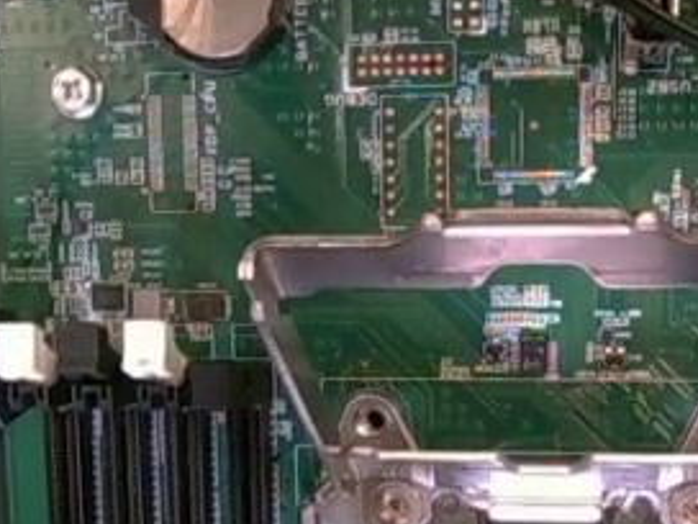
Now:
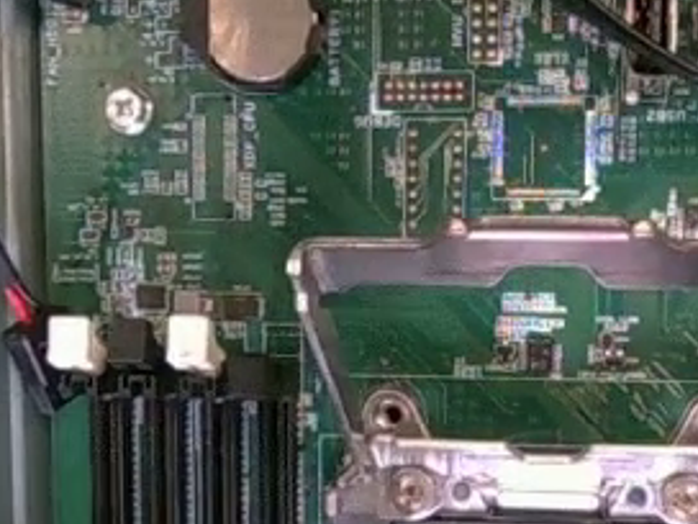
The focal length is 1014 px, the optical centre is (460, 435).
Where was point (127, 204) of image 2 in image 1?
[78, 195]
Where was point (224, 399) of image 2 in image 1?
[189, 408]
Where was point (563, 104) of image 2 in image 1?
[554, 76]
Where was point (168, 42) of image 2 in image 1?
[117, 16]
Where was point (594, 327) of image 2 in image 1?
[592, 323]
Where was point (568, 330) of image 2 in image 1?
[564, 327]
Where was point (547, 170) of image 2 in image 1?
[539, 150]
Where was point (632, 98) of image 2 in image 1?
[630, 68]
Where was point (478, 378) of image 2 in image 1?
[467, 380]
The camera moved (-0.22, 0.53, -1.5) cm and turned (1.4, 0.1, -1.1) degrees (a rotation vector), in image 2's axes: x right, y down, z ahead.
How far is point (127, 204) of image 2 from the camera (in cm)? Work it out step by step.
Match in image 1: (78, 195)
Lens distortion: small
Without the rotation = (78, 195) rotated by (-1.4, -0.1, 1.1) degrees = (83, 214)
Shift in x = 83 - 127 = -44 px
Pixels from centre = 83 - 460 = -377 px
Depth = (focal length * move right - pixels from centre * move ahead) / shift = (1014 * (-0.22) - (-377) * (-1.5)) / (-44) = (-223.08 - 565.5) / (-44) = -788.58 / (-44) = 17.9 cm
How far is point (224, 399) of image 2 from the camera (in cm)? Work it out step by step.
Match in image 1: (189, 408)
Lens distortion: small
Without the rotation = (189, 408) rotated by (-1.4, -0.1, 1.1) degrees = (188, 428)
Shift in x = 188 - 224 = -36 px
Pixels from centre = 188 - 460 = -272 px
Depth = (focal length * move right - pixels from centre * move ahead) / shift = (1014 * (-0.22) - (-272) * (-1.5)) / (-36) = (-223.08 - 408) / (-36) = -631.08 / (-36) = 17.5 cm
